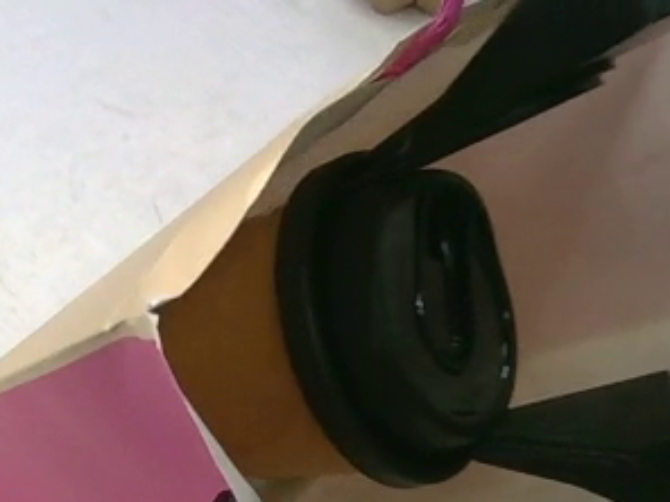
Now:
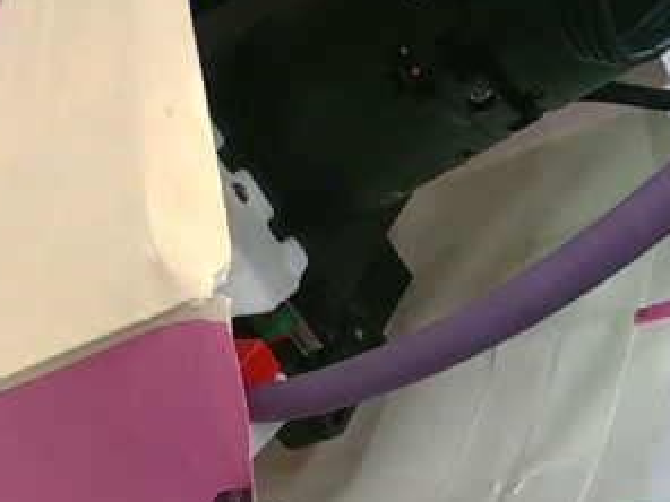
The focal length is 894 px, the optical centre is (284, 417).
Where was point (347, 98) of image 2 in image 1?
moved
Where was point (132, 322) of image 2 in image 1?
moved
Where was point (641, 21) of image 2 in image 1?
moved
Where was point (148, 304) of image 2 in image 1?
moved
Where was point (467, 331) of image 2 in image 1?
moved
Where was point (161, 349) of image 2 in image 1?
moved
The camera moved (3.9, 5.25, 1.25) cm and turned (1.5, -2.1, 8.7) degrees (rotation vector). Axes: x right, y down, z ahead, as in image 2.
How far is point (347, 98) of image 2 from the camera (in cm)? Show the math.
Same point in image 1: it moved, so can't triangulate
Depth by eye ≈ 19.6 cm
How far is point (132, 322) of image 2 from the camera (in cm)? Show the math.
Same point in image 1: it moved, so can't triangulate
Depth by eye ≈ 12.2 cm
